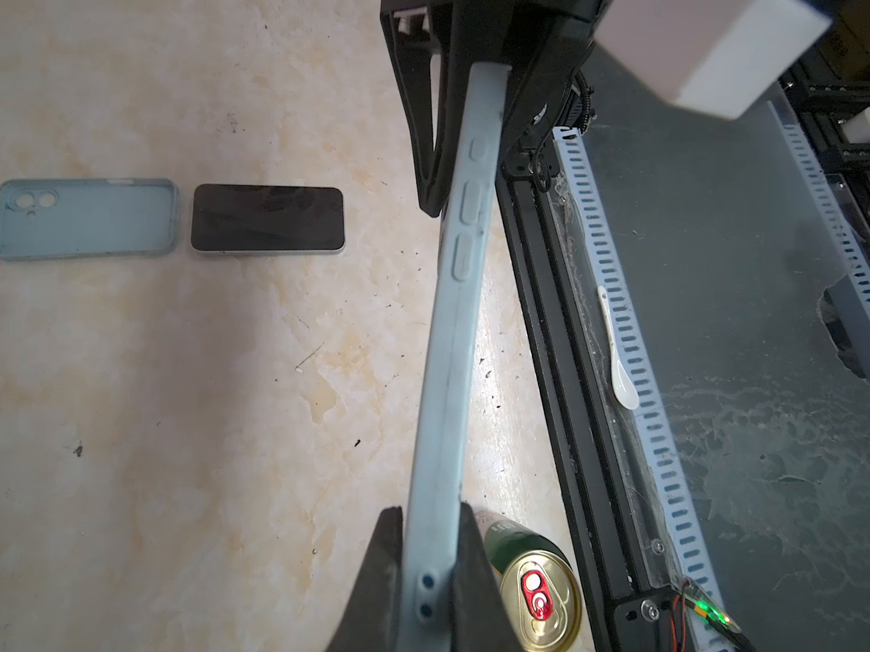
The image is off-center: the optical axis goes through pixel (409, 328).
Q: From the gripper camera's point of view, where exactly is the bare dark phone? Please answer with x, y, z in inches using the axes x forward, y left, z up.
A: [14.8, 6.7, 3.7]
